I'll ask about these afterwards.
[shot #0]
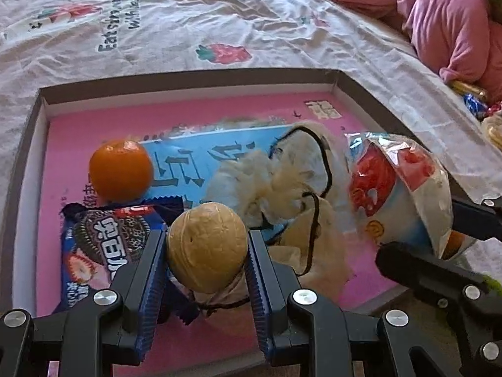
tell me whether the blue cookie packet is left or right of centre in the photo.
left
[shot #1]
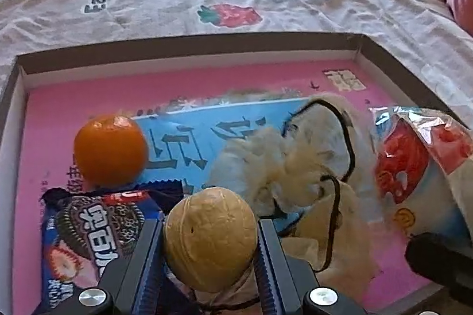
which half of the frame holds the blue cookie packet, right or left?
left
